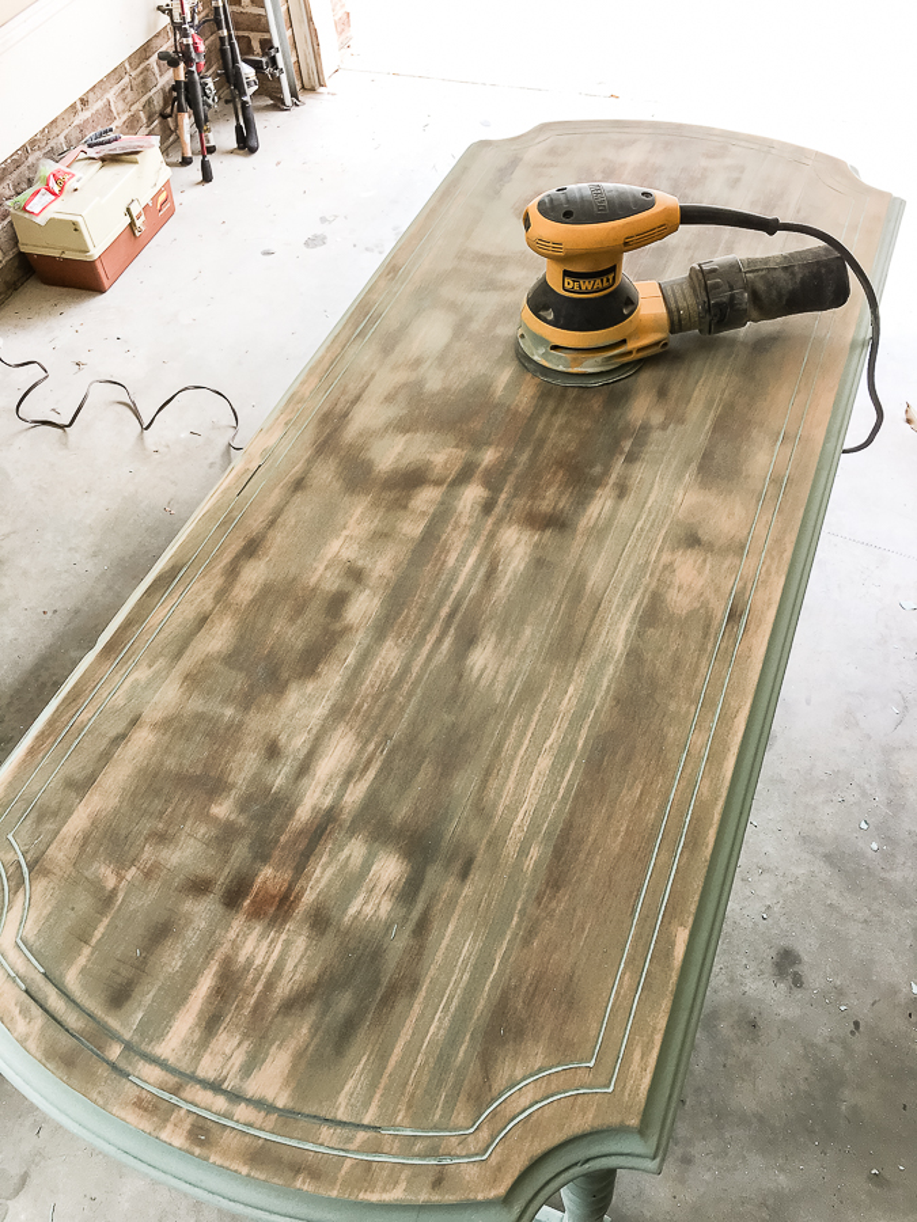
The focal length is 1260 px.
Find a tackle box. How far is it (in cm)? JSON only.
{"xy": [99, 221], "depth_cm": 203.2}
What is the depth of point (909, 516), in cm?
171.4
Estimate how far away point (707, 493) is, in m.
1.097
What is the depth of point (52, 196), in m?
1.994
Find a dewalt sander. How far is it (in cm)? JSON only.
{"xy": [650, 312], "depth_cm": 117.7}
